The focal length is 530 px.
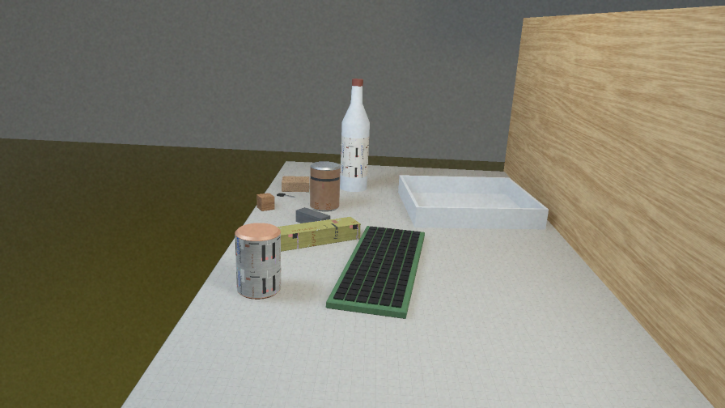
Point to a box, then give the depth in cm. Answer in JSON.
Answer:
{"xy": [295, 184], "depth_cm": 144.7}

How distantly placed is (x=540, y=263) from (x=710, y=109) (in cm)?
44.9

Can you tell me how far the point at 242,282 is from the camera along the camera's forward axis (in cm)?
87.6

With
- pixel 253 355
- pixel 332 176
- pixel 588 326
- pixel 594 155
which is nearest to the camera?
pixel 253 355

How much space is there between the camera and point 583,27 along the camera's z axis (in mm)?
1152

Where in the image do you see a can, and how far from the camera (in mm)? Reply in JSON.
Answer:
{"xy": [324, 186], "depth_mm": 1287}

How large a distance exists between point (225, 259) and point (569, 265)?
0.678m

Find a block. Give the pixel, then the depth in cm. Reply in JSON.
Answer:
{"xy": [265, 201], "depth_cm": 129.2}

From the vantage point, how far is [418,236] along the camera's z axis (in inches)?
44.63

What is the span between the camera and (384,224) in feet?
4.079

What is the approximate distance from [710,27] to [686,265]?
0.323 meters

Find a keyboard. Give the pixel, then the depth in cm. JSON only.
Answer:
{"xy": [379, 274], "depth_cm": 95.4}

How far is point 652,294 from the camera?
82.7cm

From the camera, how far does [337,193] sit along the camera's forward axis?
4.298ft

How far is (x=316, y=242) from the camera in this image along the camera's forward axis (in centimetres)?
110.3

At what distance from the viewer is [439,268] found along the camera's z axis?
1.028 m

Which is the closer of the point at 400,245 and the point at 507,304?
the point at 507,304

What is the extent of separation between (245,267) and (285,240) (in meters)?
0.209

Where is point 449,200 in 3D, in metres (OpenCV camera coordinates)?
(0.233, -0.010, 1.432)

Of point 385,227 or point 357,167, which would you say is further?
point 357,167

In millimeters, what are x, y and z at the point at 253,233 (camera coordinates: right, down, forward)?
(-176, 48, 863)
